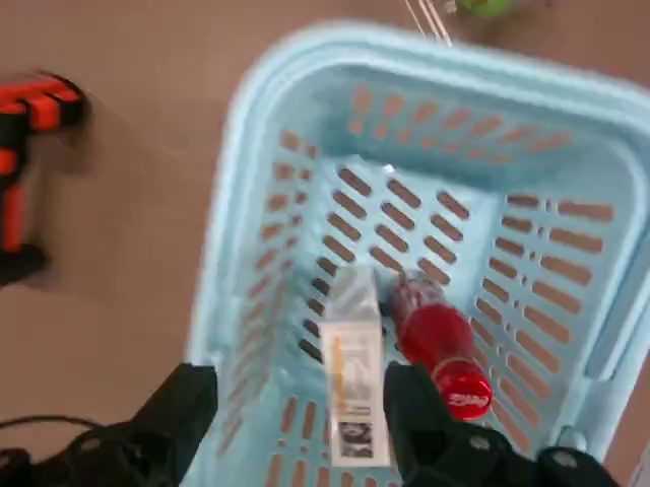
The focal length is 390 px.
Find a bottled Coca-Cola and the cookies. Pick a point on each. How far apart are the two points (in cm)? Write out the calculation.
Bottled Coca-Cola: pixel (436, 340), depth ≈ 24.6 cm
Cookies: pixel (352, 365), depth ≈ 23.1 cm
Gap in the image plane ≈ 5.4 cm
Depth gap = 24.6 − 23.1 = 1.5 cm
Distance = √(gap in the image plane² + depth gap²) = √(5.4² + 1.5²) = 5.6 cm
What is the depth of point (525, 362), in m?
0.270
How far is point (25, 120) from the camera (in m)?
0.311
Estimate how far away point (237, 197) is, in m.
0.199
